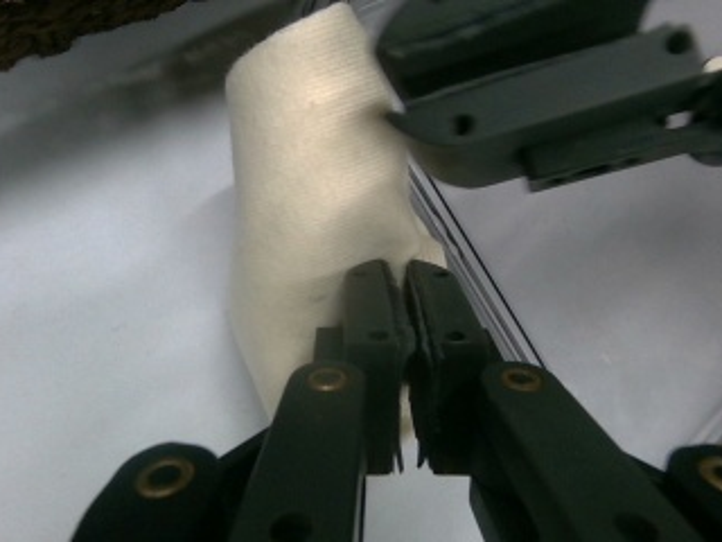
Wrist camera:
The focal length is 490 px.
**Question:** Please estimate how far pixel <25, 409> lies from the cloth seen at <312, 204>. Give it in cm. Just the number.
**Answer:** 8.2

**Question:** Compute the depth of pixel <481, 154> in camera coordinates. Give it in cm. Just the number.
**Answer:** 7.2

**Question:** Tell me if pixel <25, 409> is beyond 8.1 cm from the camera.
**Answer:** Yes

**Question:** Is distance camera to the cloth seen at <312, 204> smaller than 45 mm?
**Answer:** No

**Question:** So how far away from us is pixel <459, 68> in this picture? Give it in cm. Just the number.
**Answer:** 7.5

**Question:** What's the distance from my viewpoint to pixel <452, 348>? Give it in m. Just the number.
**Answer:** 0.064

